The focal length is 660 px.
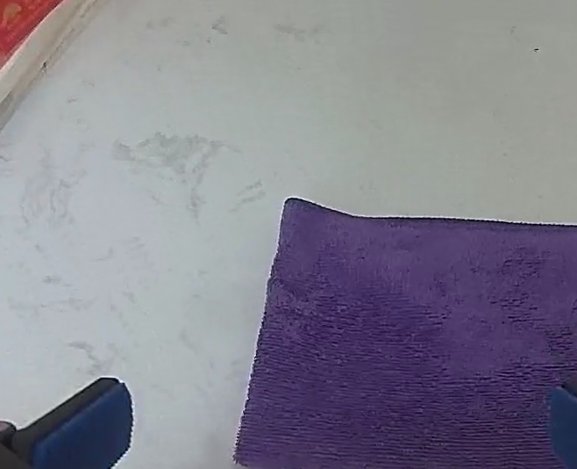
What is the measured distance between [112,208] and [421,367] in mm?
225

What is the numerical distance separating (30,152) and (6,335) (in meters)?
0.158

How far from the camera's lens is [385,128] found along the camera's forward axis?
44.9 centimetres

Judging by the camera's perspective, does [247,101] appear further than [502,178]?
Yes

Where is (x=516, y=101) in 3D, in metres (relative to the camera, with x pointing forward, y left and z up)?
(0.457, -0.166, 0.098)

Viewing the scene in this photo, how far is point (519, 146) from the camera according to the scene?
0.430 m

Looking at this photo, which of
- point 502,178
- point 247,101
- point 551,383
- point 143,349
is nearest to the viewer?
point 551,383

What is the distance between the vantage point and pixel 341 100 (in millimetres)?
473

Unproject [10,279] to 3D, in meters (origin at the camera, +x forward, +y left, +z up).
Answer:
(0.397, 0.178, -0.029)

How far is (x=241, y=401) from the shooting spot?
13.08 inches

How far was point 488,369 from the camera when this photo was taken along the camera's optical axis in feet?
1.055

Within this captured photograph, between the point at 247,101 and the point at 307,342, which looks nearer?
the point at 307,342

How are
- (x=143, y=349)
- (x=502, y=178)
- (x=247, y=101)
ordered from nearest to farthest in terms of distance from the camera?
(x=143, y=349), (x=502, y=178), (x=247, y=101)

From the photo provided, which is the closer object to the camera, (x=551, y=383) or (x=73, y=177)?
(x=551, y=383)

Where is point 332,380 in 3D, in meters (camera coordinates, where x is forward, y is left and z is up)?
(0.329, -0.022, -0.074)

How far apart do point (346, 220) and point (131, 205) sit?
0.141 metres

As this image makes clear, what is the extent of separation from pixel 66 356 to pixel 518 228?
0.278m

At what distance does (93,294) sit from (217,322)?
0.081 meters

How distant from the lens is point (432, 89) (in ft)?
1.549

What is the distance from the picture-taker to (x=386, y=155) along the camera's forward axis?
0.434 m

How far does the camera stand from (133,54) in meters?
0.534

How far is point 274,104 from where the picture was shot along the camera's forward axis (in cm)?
47.5

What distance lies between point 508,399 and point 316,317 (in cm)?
11.0
